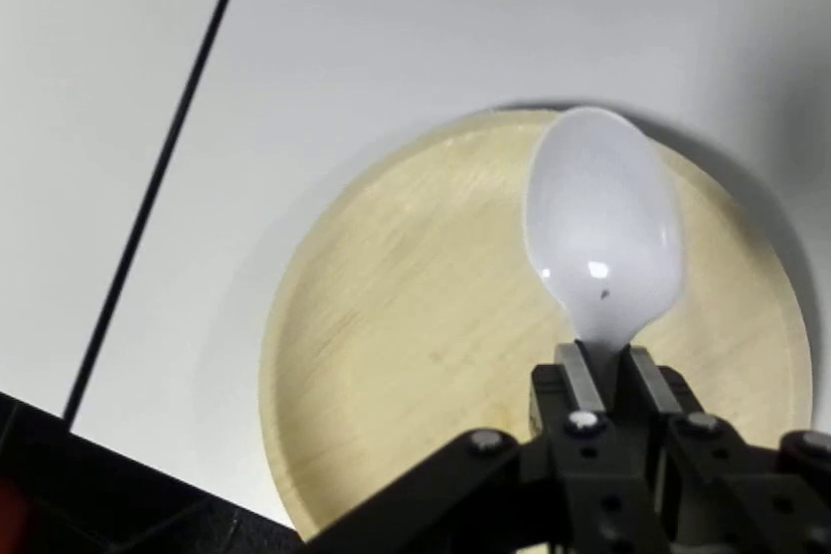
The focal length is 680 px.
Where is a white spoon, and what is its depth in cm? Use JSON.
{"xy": [603, 210], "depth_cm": 16.8}
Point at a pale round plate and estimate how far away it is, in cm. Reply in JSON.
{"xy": [420, 300], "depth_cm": 34.5}
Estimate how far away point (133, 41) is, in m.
0.40
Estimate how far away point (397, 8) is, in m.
0.37
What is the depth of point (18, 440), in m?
1.22
